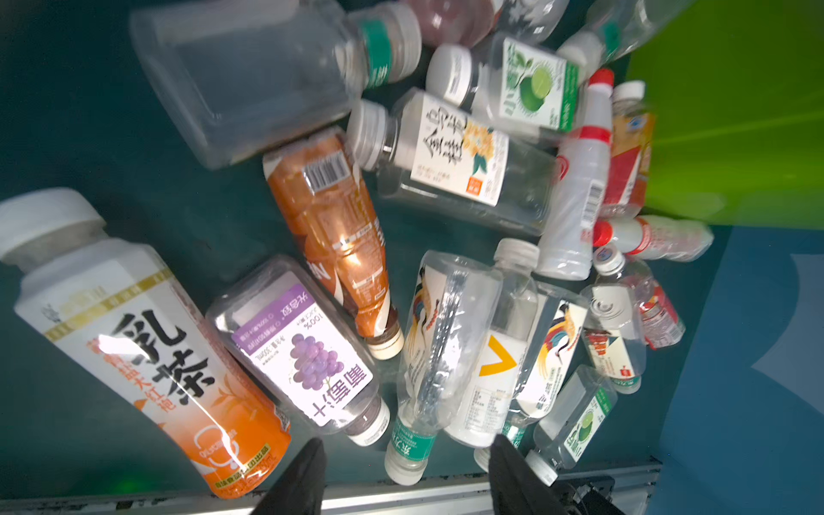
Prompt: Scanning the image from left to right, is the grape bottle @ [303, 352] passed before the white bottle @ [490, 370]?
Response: Yes.

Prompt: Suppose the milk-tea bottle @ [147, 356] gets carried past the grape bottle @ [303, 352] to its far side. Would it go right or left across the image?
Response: Right.

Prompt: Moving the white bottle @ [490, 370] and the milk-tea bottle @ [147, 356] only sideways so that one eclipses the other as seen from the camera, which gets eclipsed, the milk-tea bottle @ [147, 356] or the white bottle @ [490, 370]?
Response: The white bottle.

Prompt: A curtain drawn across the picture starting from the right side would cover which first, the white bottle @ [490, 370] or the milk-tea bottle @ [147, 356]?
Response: The white bottle.

